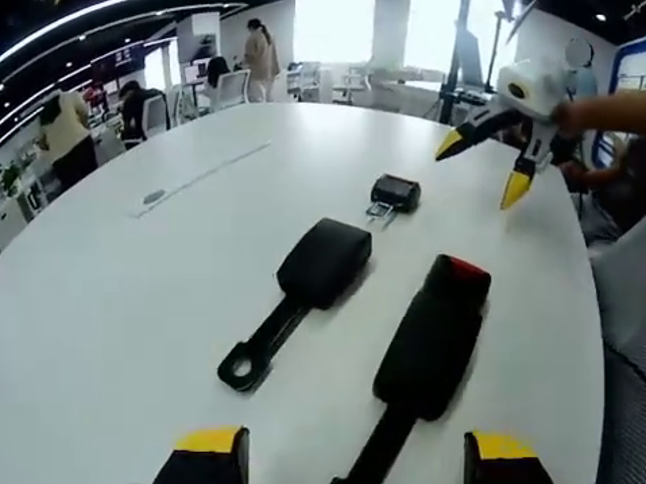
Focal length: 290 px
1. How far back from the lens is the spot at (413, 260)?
25.0 cm
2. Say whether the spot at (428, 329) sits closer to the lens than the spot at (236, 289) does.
yes
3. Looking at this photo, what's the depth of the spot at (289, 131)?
59.6 cm
